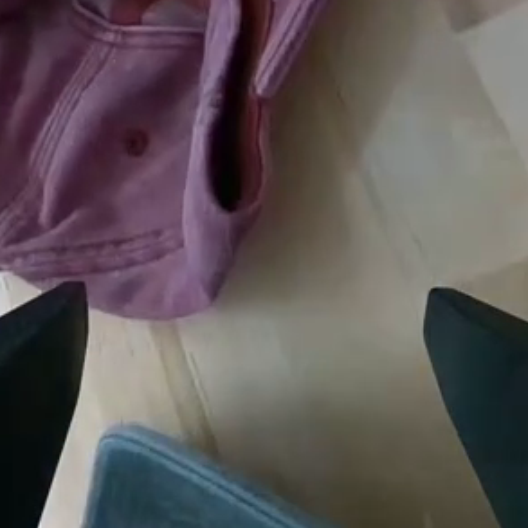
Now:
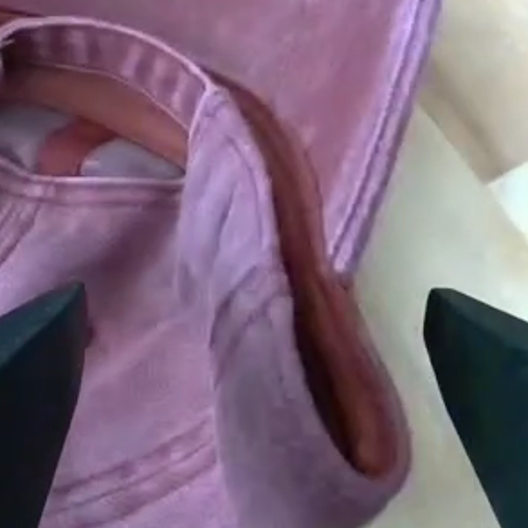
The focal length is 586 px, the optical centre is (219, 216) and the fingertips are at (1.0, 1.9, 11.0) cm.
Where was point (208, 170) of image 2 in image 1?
[215, 20]
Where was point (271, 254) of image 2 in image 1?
[218, 80]
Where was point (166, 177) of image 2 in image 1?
[200, 26]
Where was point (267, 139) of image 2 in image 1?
out of view
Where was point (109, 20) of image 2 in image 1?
out of view
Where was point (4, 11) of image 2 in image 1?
out of view
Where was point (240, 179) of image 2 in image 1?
[224, 27]
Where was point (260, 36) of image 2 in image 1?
out of view
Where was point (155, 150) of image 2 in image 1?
[198, 3]
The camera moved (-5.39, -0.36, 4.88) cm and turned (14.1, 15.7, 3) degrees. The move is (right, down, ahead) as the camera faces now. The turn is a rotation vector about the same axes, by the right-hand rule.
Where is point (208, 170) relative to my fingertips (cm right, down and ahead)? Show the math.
Same point in image 1: (215, 20)
Lens distortion: small
With the camera's turn undone = (215, 20) rotated by (-14.1, -15.7, -3) degrees = (47, 172)
Parallax in x = 47 − 208 = -161 px
Pixels from centre = 47 − 219 = -172 px
Depth = (focal length × move right − pixels from centre × move ahead) ÷ parallax = (586 × (-5.39) − (-172) × 4.88) ÷ (-161) = (-3158.54 − (-839.36)) ÷ (-161) = -2319.18 ÷ (-161) = 14.4 cm
Right of the camera = (x − centre x) × depth ÷ focal length = (208 − 219) × 14.4 ÷ 586 = -0.3 cm
Down from the camera = (y − centre y) × depth ÷ focal length = (170 − 216) × 14.4 ÷ 586 = -1.1 cm
Offset = (right, down, depth) − fingertips = (-0.3, -1.1, 14.4) − (1.0, 1.9, 11.0) = (-1.3, -3.0, 3.4) cm
Is that point where the fingertips would close? no
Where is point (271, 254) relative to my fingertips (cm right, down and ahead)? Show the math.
Same point in image 1: (218, 80)
Lens distortion: small
With the camera's turn undone = (218, 80) rotated by (-14.1, -15.7, -3) degrees = (51, 230)
Parallax in x = 51 − 271 = -220 px
Pixels from centre = 51 − 219 = -168 px
Depth = (focal length × move right − pixels from centre × move ahead) ÷ parallax = (586 × (-5.39) − (-168) × 4.88) ÷ (-220) = (-3158.54 − (-819.84)) ÷ (-220) = -2338.7 ÷ (-220) = 10.6 cm
Right of the camera = (x − centre x) × depth ÷ focal length = (271 − 219) × 10.6 ÷ 586 = 0.9 cm
Down from the camera = (y − centre y) × depth ÷ focal length = (254 − 216) × 10.6 ÷ 586 = 0.7 cm
Offset = (right, down, depth) − fingertips = (0.9, 0.7, 10.6) − (1.0, 1.9, 11.0) = (-0.1, -1.2, -0.4) cm
Is that point where the fingertips would close? maybe
